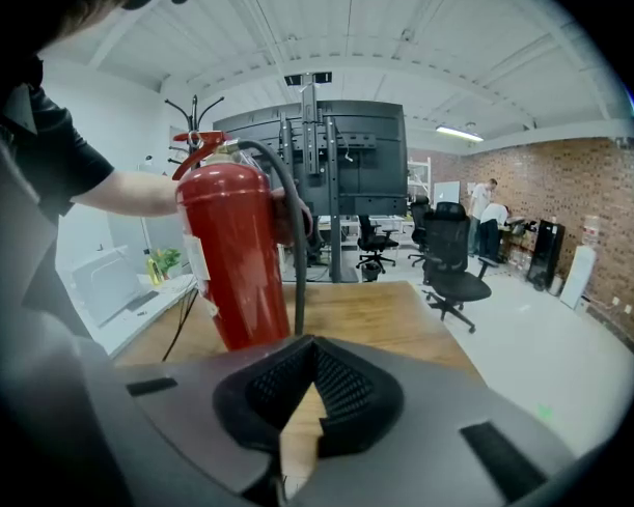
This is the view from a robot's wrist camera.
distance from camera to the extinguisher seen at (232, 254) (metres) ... 0.17
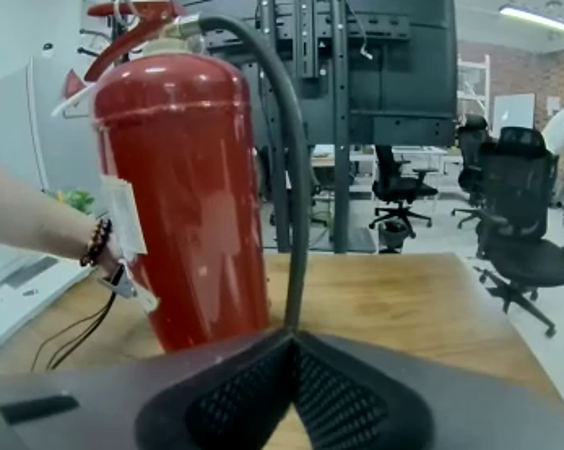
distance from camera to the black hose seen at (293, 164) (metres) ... 0.17
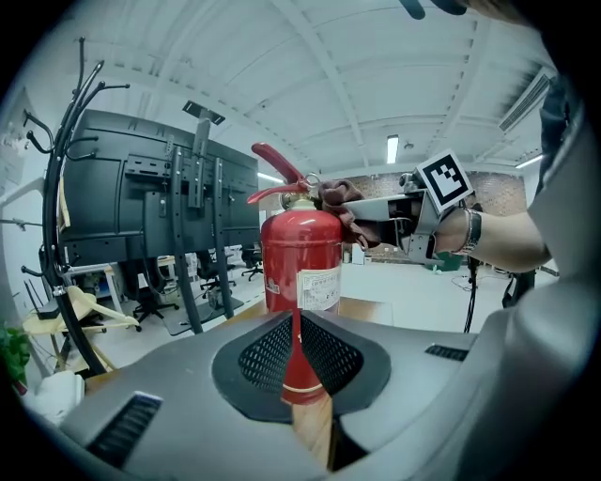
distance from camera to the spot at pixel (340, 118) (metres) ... 1.98
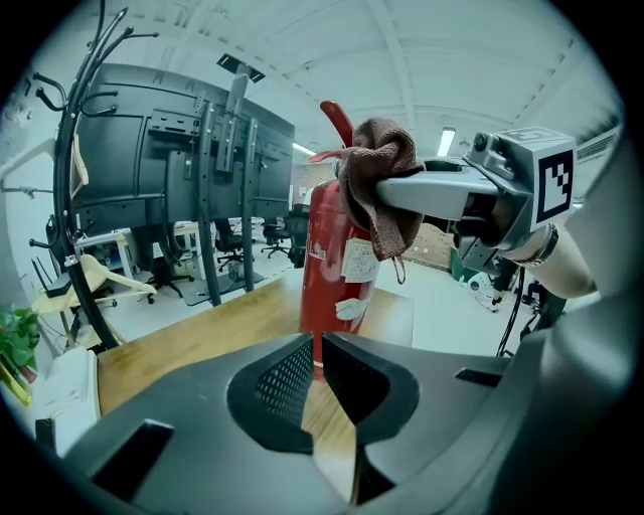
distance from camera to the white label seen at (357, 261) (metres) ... 0.19
